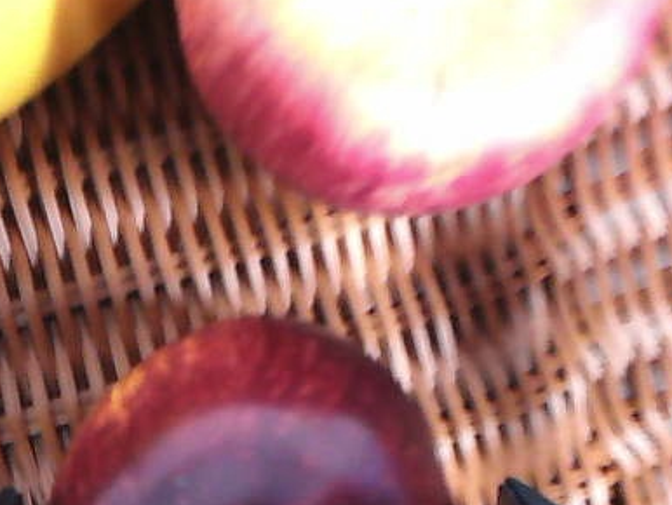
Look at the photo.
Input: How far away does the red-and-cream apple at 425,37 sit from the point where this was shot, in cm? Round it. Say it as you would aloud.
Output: Ten centimetres.
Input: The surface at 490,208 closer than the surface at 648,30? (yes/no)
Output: No.
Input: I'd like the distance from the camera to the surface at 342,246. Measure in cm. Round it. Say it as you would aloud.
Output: Sixteen centimetres.
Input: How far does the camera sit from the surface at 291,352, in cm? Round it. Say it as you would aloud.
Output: Ten centimetres.
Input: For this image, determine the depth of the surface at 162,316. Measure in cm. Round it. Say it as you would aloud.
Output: Fifteen centimetres.
